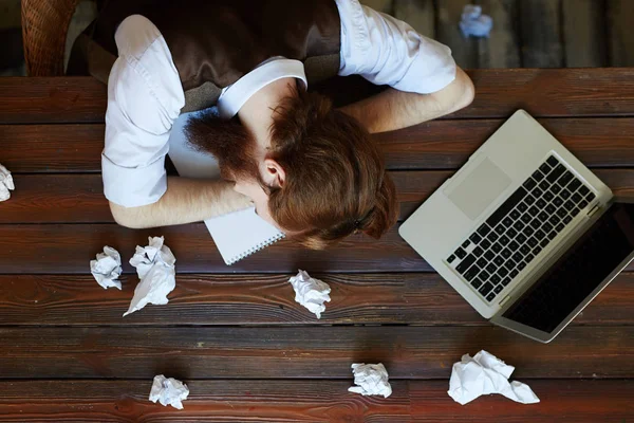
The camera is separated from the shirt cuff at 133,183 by 5.0ft.
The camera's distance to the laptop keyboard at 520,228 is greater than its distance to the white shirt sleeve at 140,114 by 0.7ft.
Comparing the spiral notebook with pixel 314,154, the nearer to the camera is pixel 314,154.
